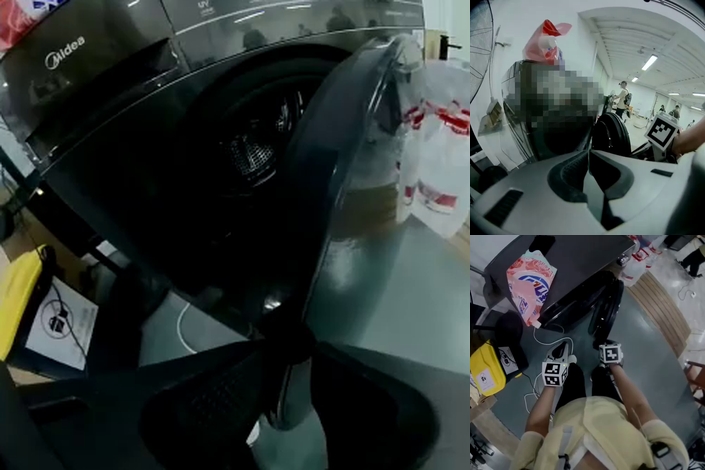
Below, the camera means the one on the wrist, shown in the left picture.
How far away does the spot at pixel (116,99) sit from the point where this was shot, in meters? The depth is 0.192 meters.
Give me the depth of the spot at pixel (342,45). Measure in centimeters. The camera is 19.2 centimeters from the spot at pixel (342,45).
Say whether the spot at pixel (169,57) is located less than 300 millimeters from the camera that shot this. Yes.
